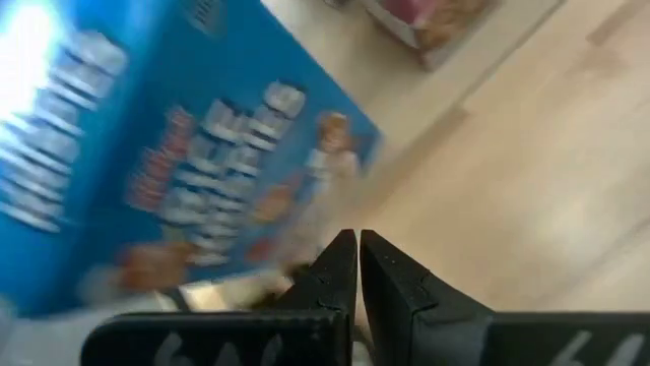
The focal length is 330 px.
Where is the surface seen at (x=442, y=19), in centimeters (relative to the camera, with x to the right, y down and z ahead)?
(4.3, -6.2, 12.3)

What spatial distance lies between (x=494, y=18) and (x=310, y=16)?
0.10 metres

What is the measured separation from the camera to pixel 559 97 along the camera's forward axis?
0.26 metres

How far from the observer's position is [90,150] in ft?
0.23

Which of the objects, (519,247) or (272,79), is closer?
(272,79)

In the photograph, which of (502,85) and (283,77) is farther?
(502,85)

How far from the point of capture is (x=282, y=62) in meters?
0.08

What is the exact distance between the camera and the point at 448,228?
286mm

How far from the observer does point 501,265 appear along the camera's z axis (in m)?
0.27

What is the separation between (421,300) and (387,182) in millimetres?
256

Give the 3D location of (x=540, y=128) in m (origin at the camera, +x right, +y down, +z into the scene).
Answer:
(0.173, -0.047, 0.265)

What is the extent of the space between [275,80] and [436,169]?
0.24 meters

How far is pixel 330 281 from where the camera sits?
0.227ft

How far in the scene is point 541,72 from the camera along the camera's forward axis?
10.57 inches

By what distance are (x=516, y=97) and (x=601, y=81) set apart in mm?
58

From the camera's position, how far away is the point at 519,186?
10.49 inches

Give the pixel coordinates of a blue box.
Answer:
[153,164]

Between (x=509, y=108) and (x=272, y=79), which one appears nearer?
(x=272, y=79)
